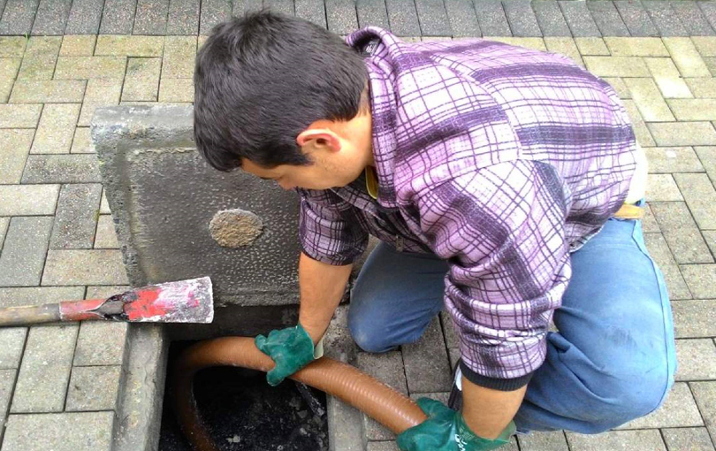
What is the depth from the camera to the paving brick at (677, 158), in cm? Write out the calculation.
Opposite edges: (647, 161), (699, 159)
Actual span across the view: about 24.1 cm
Span in the image = sqrt((699 - 647)^2 + (161 - 159)^2) = 52 px
Focal length: about 680 px
Depth = focal length * actual span / span in the image = 680 * 24.1 / 52 = 315.2 cm
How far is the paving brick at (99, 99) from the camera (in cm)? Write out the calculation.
Opposite edges: (99, 78), (88, 126)
Actual span across the view: about 22.8 cm
Span in the image = sqrt((99 - 88)^2 + (126 - 78)^2) = 49 px
Depth = focal length * actual span / span in the image = 680 * 22.8 / 49 = 316.4 cm
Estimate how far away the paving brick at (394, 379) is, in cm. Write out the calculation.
Opposite edges: (378, 354), (392, 443)
Actual span across the view: about 31.7 cm
Span in the image = sqrt((392 - 378)^2 + (443 - 354)^2) = 90 px
Depth = focal length * actual span / span in the image = 680 * 31.7 / 90 = 239.5 cm
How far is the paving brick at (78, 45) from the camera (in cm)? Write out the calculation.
Opposite edges: (61, 45), (95, 45)
Actual span across the view: about 17.0 cm
Span in the image = 95 - 61 = 34 px
Depth = focal length * actual span / span in the image = 680 * 17.0 / 34 = 340.0 cm
